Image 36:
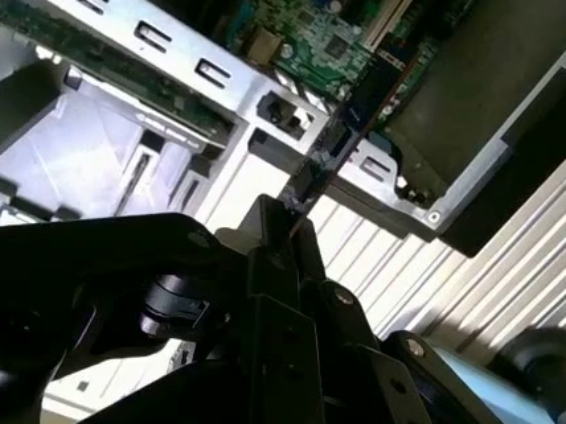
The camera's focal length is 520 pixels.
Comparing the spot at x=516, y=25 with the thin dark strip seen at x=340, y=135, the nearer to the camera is the thin dark strip seen at x=340, y=135.
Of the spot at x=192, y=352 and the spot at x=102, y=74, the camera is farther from the spot at x=102, y=74.
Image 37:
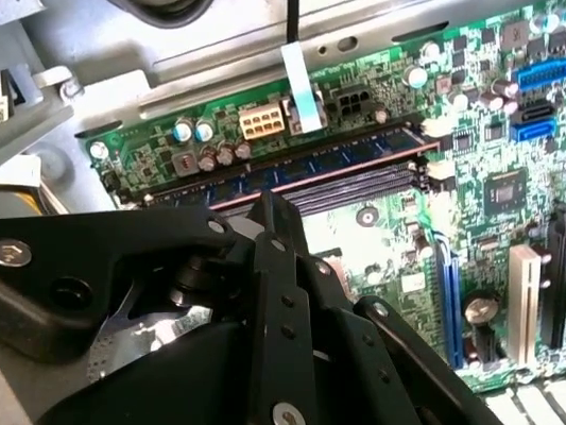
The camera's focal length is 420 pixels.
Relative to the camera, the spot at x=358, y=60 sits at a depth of 18.8 cm.
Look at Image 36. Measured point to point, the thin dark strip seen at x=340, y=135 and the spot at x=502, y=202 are 10.0 cm apart.
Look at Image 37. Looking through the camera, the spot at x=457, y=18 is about 19.2 cm away.
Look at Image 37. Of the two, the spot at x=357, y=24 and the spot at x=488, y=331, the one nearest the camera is the spot at x=357, y=24.
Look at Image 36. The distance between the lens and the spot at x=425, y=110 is 32.3 cm.
